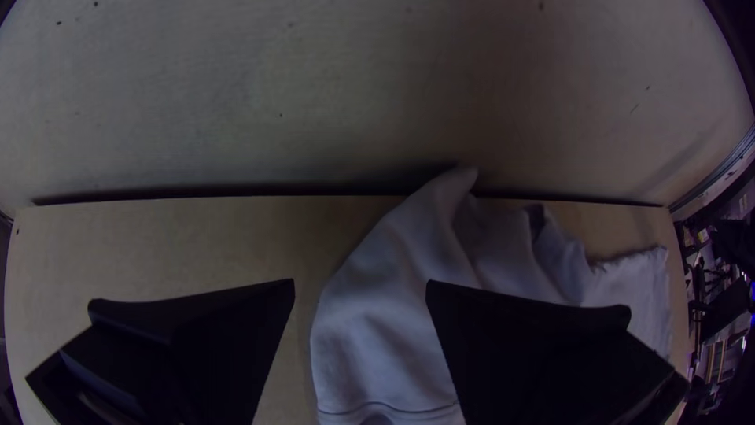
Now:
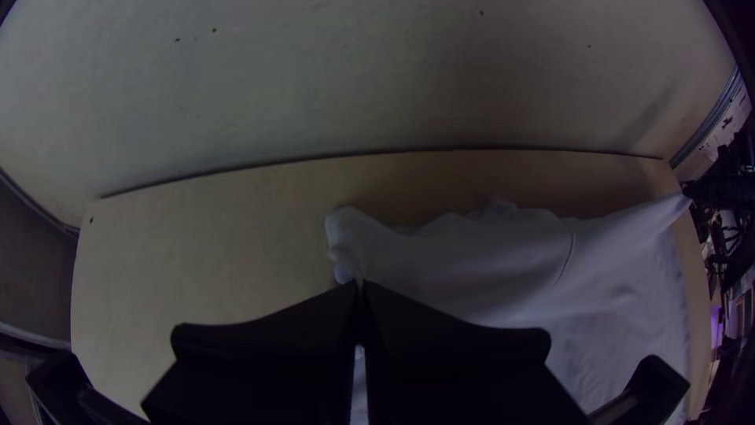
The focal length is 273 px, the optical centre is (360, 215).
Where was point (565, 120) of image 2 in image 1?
[591, 165]
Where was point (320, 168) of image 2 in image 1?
[248, 206]
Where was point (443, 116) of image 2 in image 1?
[444, 144]
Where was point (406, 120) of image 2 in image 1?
[387, 143]
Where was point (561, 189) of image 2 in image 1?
hidden
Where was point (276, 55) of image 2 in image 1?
[179, 31]
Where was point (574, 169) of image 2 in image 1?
[587, 222]
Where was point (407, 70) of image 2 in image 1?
[400, 67]
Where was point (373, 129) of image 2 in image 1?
[334, 152]
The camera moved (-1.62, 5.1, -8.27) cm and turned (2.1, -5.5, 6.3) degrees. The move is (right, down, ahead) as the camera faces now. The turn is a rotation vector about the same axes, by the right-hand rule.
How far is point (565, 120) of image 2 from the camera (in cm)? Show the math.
Same point in image 1: (591, 165)
Lens distortion: too large to triangulate
Depth by eye ≈ 25.8 cm
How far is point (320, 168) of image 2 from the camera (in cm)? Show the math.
Same point in image 1: (248, 206)
Lens distortion: small
With the camera's turn undone = (248, 206) rotated by (-2.1, 5.5, -6.3) degrees = (278, 227)
Shift in y = 227 - 168 = 59 px
Pixels from centre = 227 - 215 = 12 px
Depth = (focal length × move down - pixels from centre × move ahead) / shift = (273 × 5.1 - 12 × (-8.27)) / 59 = (1392.3 - (-99.24)) / 59 = 1491.54 / 59 = 25.3 cm
